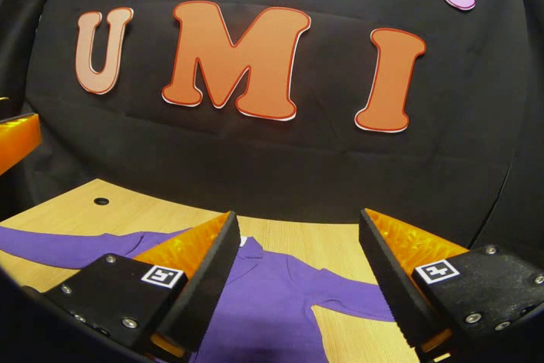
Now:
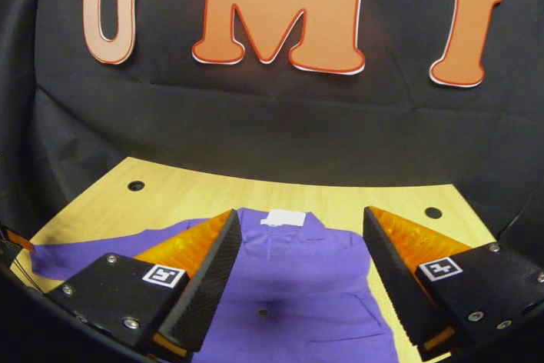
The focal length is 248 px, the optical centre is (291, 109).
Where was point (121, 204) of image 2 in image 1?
[84, 214]
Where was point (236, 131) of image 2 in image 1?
[190, 162]
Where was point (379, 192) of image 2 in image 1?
[316, 227]
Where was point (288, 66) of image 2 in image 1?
[235, 111]
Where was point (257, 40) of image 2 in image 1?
[212, 88]
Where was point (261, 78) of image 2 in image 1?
[213, 120]
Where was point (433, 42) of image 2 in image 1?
[358, 93]
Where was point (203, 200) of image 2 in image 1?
[161, 218]
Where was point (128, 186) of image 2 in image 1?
[94, 201]
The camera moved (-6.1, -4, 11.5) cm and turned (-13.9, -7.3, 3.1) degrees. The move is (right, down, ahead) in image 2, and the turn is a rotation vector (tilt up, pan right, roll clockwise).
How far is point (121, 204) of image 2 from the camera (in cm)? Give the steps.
In image 1: (84, 214)
Lens distortion: too large to triangulate
Estimated depth ≈ 49.9 cm
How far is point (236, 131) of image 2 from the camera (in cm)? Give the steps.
In image 1: (190, 162)
Lens distortion: too large to triangulate
Estimated depth ≈ 59.5 cm
